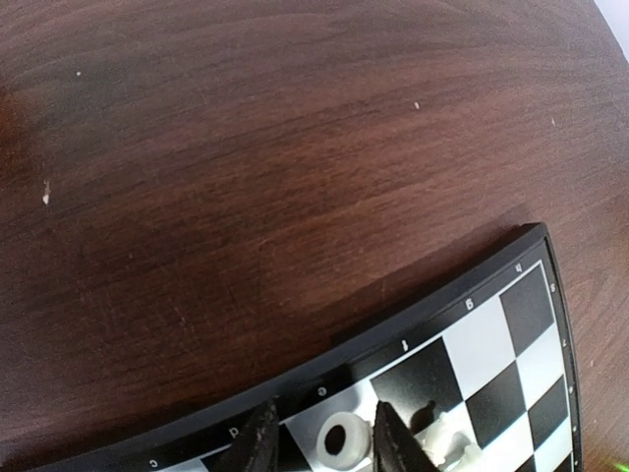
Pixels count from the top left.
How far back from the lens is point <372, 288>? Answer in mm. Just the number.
124
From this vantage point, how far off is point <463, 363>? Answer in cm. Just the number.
11
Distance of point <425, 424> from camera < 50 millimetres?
no
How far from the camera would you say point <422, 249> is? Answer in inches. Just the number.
5
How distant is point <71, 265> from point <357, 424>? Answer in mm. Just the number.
116
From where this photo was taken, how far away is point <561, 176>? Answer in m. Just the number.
0.16
